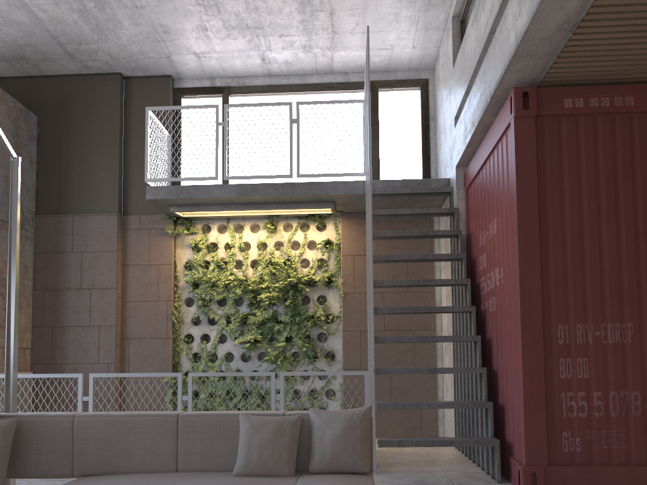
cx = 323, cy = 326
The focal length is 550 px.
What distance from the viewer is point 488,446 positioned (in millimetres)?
4494

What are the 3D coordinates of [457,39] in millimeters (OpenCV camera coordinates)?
(1514, -3247, 6277)

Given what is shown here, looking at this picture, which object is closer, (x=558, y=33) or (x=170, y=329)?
(x=558, y=33)

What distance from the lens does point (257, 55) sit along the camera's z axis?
7.28 meters

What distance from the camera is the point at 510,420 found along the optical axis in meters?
4.55

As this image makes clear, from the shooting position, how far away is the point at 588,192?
423 centimetres

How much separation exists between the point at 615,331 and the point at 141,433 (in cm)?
342

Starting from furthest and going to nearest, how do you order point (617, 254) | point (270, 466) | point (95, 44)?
point (95, 44) → point (617, 254) → point (270, 466)

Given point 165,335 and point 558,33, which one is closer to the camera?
point 558,33

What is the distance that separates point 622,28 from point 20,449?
4.61 m

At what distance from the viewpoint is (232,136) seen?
25.5 ft

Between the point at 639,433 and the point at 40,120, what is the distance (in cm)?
806

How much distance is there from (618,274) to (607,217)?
440 millimetres

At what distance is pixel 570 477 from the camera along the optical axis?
4.07 meters

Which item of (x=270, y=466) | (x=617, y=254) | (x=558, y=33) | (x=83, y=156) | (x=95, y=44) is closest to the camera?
(x=270, y=466)

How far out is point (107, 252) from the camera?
747 cm

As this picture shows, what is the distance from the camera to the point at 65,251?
7.50 metres

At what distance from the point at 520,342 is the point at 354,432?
71.2 inches

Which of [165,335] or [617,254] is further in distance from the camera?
[165,335]

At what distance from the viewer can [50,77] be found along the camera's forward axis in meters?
7.70

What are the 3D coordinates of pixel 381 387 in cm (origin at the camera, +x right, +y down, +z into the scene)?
(76, 80, 722)

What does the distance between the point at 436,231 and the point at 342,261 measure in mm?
1720

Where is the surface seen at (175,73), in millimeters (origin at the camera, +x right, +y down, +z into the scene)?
(-2060, -3510, 7702)
